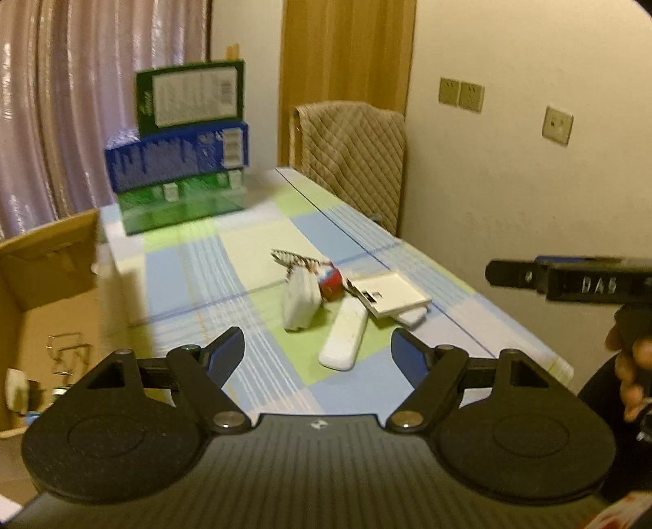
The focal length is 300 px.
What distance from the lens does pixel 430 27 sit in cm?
76.7

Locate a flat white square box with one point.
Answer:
[389,292]

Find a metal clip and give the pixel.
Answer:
[291,259]

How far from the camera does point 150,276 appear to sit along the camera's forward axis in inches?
17.15

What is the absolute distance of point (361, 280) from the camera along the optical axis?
434 mm

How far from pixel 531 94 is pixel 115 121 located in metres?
1.663

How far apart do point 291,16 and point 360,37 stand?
0.238 m

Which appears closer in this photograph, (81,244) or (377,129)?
(81,244)

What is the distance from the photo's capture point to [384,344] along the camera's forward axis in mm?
358

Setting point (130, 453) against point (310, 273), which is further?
point (310, 273)

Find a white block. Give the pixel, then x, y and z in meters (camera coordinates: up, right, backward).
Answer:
[299,301], at (-0.050, -0.022, -0.343)

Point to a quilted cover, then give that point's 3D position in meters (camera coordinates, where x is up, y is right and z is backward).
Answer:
(350, 154), at (0.314, 0.095, -0.886)

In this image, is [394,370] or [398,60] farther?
[398,60]

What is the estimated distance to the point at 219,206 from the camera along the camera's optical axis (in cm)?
59.6

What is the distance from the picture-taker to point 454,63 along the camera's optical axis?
0.760 metres

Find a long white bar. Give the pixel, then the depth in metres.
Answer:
(343, 341), 0.342 metres

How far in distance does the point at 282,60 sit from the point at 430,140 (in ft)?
1.881

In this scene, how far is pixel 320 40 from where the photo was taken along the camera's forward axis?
27.44 inches

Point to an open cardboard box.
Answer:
(45, 260)

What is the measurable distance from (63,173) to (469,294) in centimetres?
165.2

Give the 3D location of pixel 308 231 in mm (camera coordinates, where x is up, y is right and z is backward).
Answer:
(50, -20, -577)

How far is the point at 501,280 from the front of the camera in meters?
0.175

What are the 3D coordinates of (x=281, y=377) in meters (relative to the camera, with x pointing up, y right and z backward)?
(-0.131, -0.041, -0.313)
